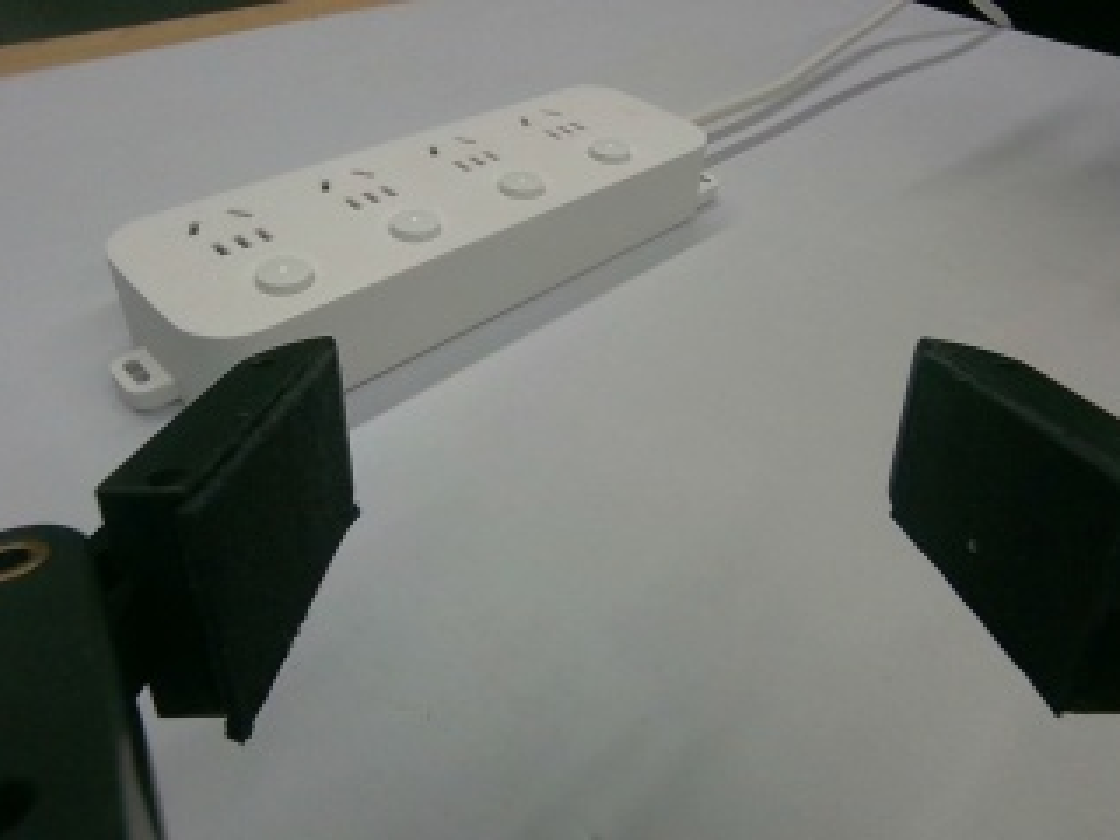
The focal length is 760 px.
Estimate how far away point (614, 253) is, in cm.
27.3
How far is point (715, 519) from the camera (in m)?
0.191
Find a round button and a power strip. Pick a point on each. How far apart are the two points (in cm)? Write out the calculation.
Round button: at (285, 274), depth ≈ 19.8 cm
Power strip: at (383, 246), depth ≈ 21.4 cm
Gap in the image plane ≈ 2.4 cm
Depth gap = 21.4 − 19.8 = 1.6 cm
Distance = √(gap in the image plane² + depth gap²) = √(2.4² + 1.6²) = 2.9 cm
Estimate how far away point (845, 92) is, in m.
0.418
